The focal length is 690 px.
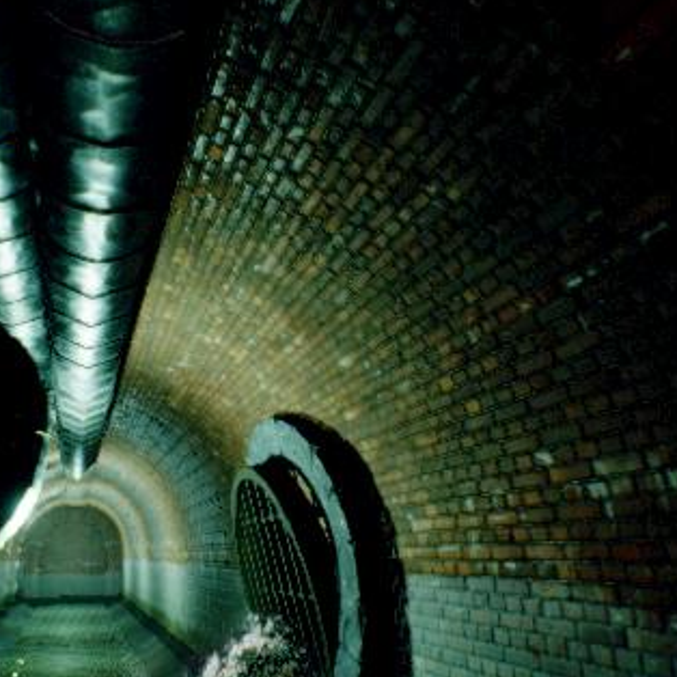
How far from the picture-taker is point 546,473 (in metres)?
3.72

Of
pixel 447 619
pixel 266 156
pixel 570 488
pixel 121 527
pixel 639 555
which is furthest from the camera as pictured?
pixel 121 527

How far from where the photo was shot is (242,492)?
7215mm

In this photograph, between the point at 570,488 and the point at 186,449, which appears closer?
the point at 570,488

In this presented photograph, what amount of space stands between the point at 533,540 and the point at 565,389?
2.84 ft

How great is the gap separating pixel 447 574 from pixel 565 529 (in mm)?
1226

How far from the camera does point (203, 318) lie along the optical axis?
6.42 metres

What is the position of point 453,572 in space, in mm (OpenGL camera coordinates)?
(696, -1486, -4517)

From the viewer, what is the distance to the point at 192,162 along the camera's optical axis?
422cm

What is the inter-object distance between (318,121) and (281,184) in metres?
0.64

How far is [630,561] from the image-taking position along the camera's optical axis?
3.22 meters

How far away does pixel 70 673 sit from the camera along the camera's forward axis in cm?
1394

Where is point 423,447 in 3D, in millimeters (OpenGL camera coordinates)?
(536, -735, -4803)

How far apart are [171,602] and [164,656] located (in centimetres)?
191

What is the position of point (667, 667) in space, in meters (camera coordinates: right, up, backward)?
(1.30, -1.34, -3.03)

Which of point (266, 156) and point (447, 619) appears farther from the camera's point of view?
point (447, 619)

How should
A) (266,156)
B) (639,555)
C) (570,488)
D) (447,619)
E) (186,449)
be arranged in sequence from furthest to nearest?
(186,449), (447,619), (266,156), (570,488), (639,555)

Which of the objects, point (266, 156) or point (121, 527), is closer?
point (266, 156)

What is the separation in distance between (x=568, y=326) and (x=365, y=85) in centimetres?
146

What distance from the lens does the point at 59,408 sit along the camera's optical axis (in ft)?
23.2

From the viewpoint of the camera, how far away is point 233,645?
9873 mm

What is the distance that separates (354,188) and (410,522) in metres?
2.45

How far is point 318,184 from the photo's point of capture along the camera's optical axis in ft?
13.4
